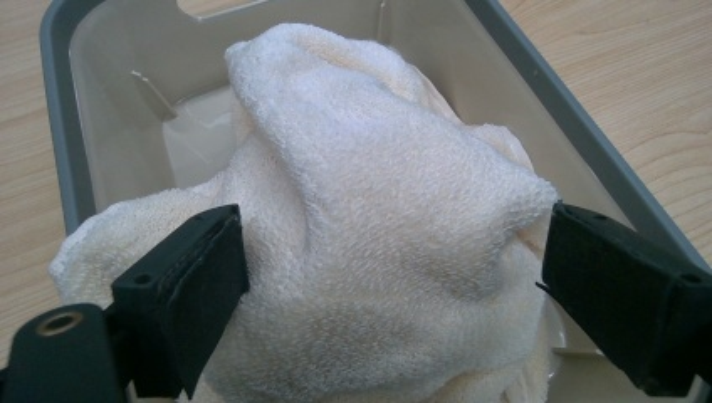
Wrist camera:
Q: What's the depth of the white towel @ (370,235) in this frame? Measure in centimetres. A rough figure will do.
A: 9 cm.
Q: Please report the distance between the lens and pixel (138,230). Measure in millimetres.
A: 100 mm.
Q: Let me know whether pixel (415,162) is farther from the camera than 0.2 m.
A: No.
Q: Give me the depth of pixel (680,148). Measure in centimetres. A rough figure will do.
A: 24 cm.
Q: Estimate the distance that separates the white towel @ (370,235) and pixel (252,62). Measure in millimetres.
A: 64 mm.
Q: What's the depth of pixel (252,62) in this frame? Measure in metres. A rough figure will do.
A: 0.11 m.
